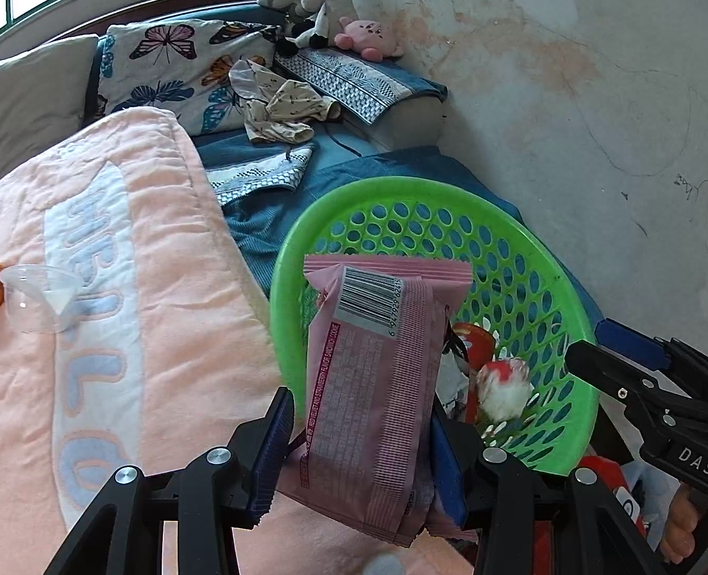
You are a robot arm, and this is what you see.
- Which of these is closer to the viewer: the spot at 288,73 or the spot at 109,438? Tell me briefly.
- Looks like the spot at 109,438.
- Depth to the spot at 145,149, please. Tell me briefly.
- I'd say 262 mm.
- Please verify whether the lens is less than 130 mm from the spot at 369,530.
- yep
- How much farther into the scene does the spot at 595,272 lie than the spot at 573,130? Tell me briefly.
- By about 97 mm.
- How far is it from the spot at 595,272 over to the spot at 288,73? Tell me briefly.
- They're about 1120 mm apart.
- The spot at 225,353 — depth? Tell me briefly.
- The depth is 166 mm.
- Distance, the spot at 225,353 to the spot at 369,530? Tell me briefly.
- That's roughly 120 mm.
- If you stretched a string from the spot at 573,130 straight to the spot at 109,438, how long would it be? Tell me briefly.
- 914 mm or so.
